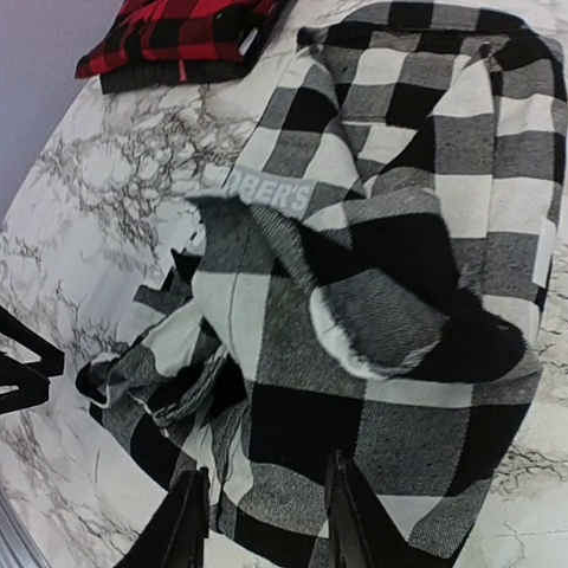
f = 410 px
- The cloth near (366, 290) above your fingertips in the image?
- yes
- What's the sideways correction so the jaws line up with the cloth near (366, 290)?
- right 3.5 centimetres
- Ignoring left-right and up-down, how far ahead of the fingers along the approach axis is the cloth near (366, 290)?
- 5.0 centimetres
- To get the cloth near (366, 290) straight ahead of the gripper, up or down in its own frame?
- up
